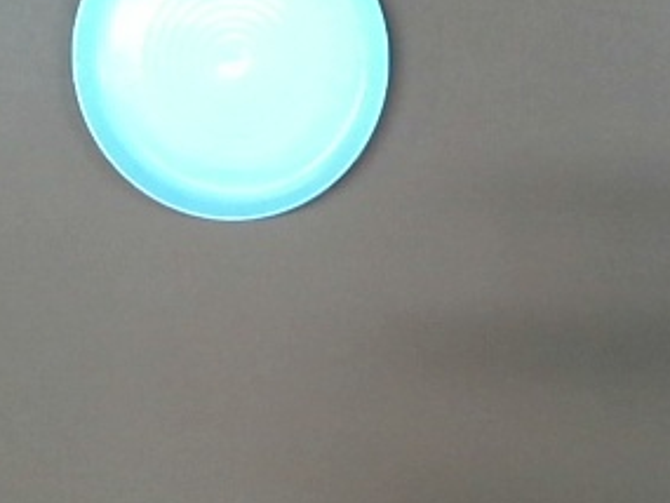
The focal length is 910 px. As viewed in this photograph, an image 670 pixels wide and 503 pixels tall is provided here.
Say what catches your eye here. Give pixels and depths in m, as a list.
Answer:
- blue plate (233, 55): 0.548 m

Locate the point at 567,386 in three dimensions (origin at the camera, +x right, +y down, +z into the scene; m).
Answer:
(0.149, 0.087, 0.581)

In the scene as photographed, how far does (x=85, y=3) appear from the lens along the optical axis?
0.535m

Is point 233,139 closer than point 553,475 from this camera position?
Yes

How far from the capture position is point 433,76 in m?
0.550

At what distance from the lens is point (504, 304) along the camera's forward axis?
574mm

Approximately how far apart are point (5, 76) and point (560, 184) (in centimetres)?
34.8

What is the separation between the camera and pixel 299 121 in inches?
21.70

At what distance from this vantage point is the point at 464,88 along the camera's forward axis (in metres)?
0.550

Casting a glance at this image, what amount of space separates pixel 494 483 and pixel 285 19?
32.4 cm

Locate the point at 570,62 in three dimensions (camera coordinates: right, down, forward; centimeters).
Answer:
(14.0, -11.3, 54.4)

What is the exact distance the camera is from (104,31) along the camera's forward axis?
54.6cm

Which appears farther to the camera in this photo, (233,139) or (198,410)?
(198,410)

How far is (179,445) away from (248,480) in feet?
0.167

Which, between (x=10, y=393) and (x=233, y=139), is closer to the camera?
(x=233, y=139)

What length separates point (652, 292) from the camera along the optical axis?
56.7cm

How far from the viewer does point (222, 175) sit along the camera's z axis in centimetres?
56.2

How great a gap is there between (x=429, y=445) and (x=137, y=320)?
206 millimetres
